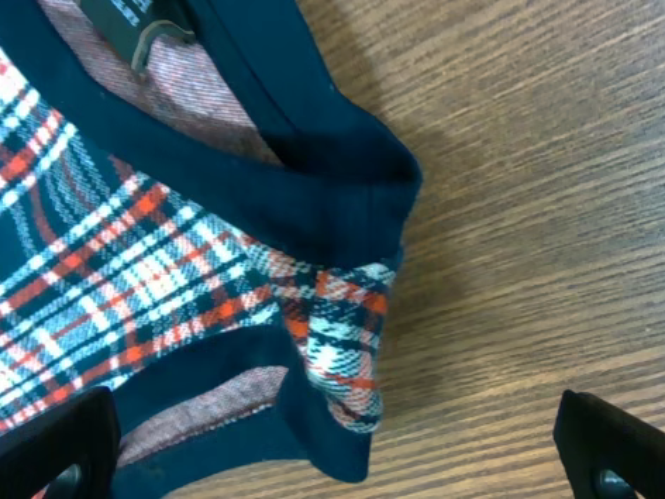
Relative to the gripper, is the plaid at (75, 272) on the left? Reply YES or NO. YES
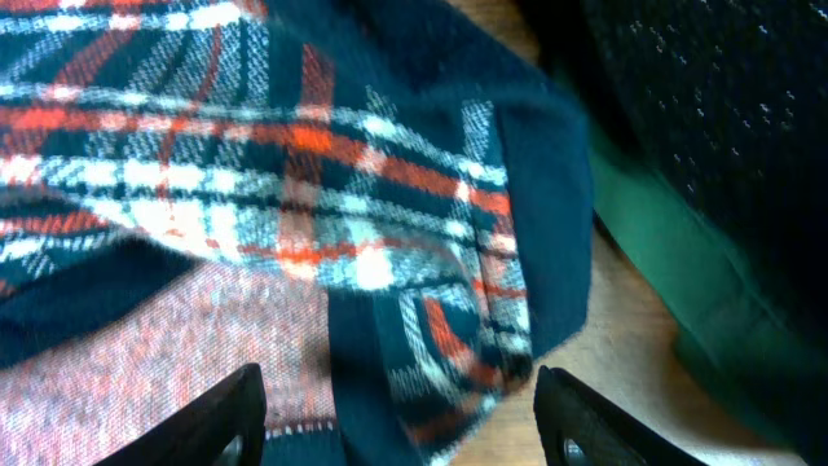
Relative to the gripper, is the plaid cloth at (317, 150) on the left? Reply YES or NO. YES
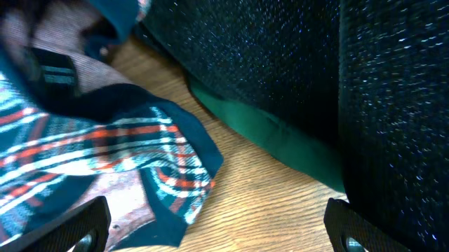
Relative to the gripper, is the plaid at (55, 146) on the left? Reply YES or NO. YES
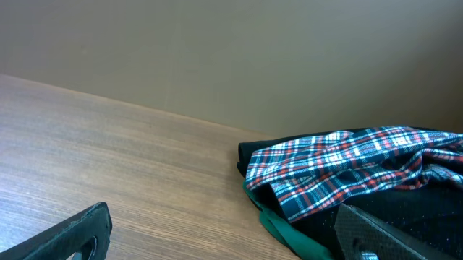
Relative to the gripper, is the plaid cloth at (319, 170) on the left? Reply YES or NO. NO
